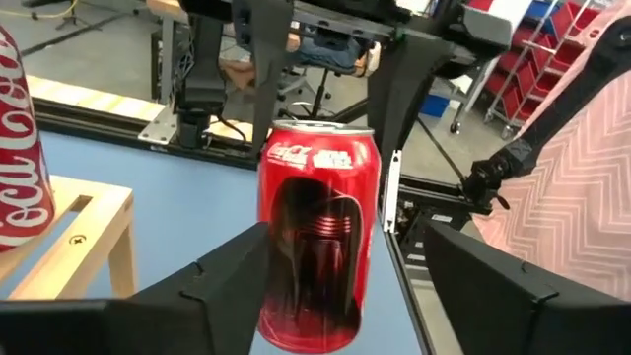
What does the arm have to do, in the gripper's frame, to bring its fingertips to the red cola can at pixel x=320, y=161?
0.4 in to the left, 0.7 in up, 1.0 in forward
